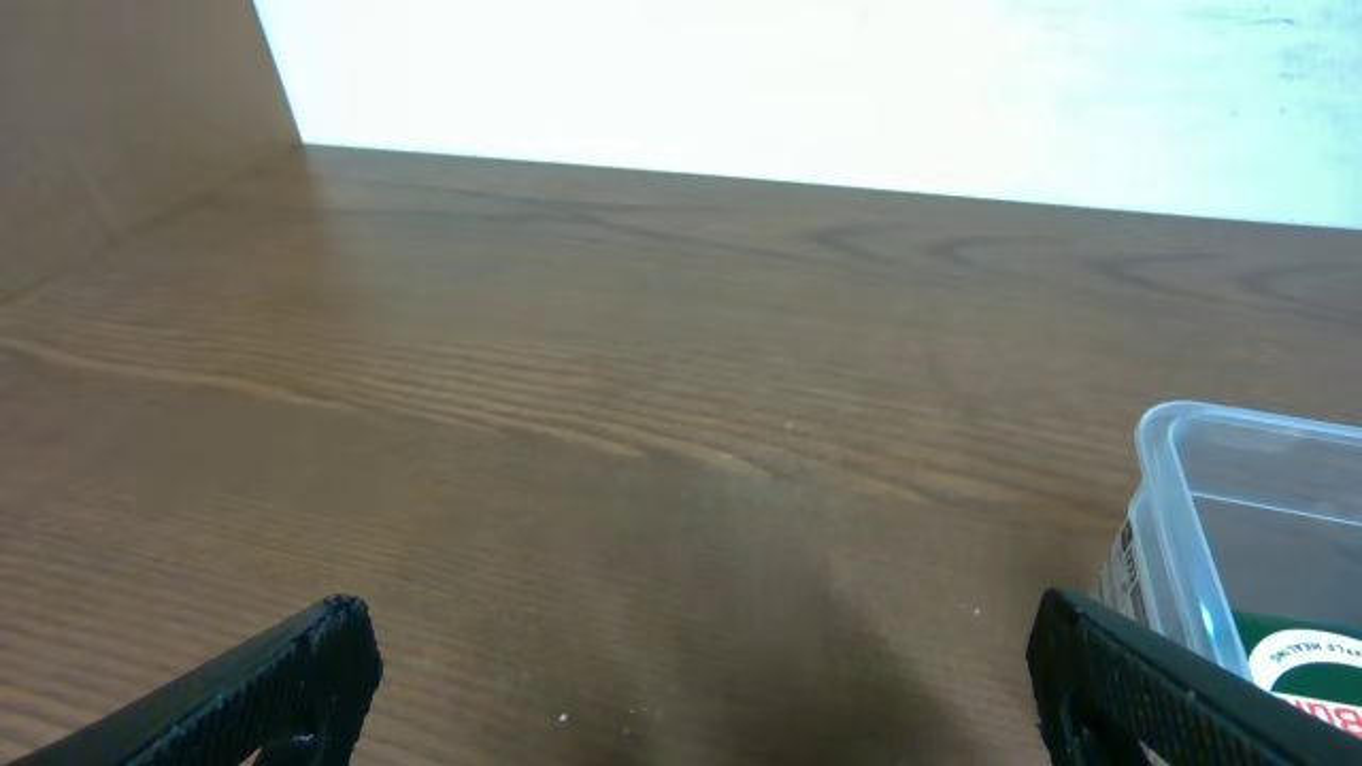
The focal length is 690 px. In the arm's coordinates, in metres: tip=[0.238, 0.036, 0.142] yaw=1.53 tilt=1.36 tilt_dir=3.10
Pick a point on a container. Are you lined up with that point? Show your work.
Container: at (1184, 571)
Where the gripper would land if lowered vertically: below the image
Gap right in the image ≈ 0.125 m
Gap up in the image ≈ 0.053 m
Image right, in the arm's axes = (cos(yaw), sin(yaw)) = (cos(1.53), sin(1.53)) = (0.041, 0.999)
Image up, in the arm's axes = (-sin(yaw), cos(yaw)) = (-0.999, 0.041)
Move = gap right * image right + gap up * image up = 0.125 * (0.041, 0.999) + 0.053 * (-0.999, 0.041) = (-0.048, 0.127) m
Target = tip + move = (0.238, 0.036) + (-0.048, 0.127) = (0.190, 0.163) m
Distance to move = sqrt((-0.048)^2 + 0.127^2) = 0.136 m
Lined up (within 0.02 m)? 0.136 >= 0.02, so no
